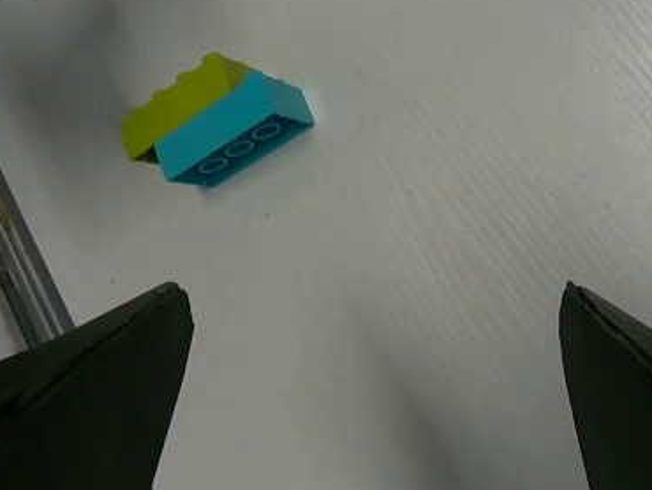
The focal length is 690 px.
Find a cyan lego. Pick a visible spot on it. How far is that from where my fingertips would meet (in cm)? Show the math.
Where the fingertips would meet: at (374, 300), depth ≈ 14.9 cm
Cyan lego: at (265, 111), depth ≈ 28.6 cm
Forward = object depth − fingertip depth = 28.6 − 14.9 = 13.7 cm
Right of the fingertips ≈ -5.1 cm
Down from the fingertips ≈ -6.3 cm
Total distance = √(forward² + right² + down²) = √(13.7² + (-5.1)² + (-6.3)²) = 15.9 cm
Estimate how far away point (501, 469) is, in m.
0.270
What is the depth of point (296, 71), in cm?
31.6
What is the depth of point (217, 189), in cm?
33.2
